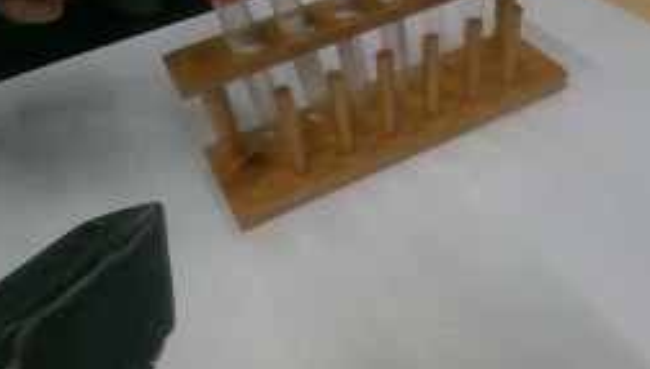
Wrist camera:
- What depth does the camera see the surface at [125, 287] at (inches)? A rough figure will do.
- approximately 3 in
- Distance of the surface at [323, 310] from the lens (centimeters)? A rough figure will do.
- approximately 28 cm
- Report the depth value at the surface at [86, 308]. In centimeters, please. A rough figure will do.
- approximately 7 cm
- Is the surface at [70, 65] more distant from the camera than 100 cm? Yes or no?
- no
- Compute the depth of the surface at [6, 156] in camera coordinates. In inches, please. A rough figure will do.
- approximately 16 in
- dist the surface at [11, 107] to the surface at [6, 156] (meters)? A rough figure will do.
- approximately 0.06 m
